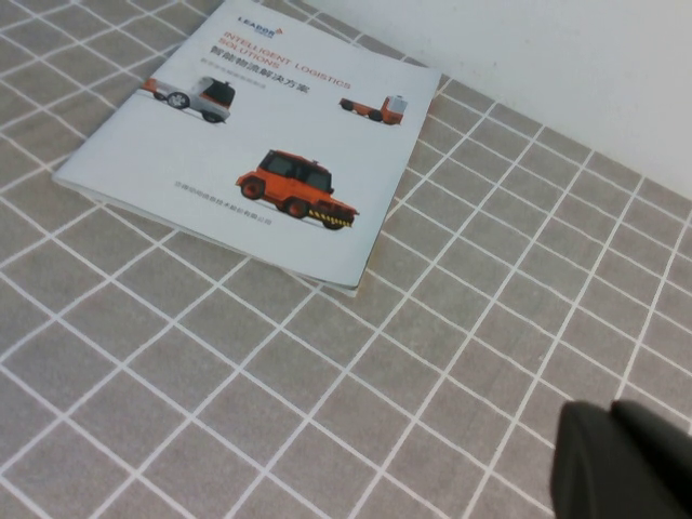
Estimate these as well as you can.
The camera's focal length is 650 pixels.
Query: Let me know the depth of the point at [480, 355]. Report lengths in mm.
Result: Roughly 413 mm from the viewpoint.
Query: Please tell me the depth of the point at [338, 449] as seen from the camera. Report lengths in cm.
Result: Estimated at 35.1 cm.
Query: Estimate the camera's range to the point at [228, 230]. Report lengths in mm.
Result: Looks like 433 mm.
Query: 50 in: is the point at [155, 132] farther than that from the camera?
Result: No
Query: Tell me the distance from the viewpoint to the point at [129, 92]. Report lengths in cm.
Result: Looks like 50.5 cm.
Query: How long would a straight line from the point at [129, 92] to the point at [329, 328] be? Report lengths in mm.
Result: I get 254 mm.
